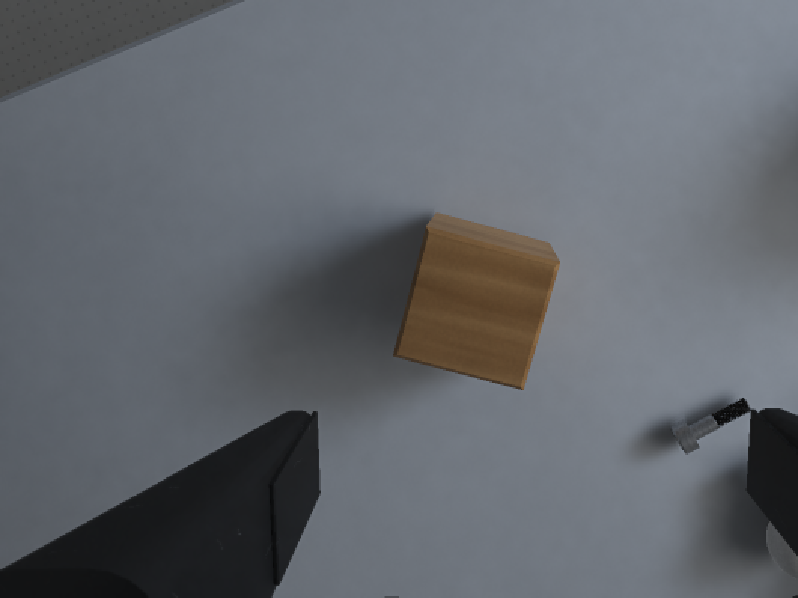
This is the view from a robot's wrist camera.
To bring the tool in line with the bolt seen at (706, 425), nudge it right.
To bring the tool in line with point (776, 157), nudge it right.
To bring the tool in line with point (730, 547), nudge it right.
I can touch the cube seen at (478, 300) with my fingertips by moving 10 mm left, 13 mm up and 58 mm forward.
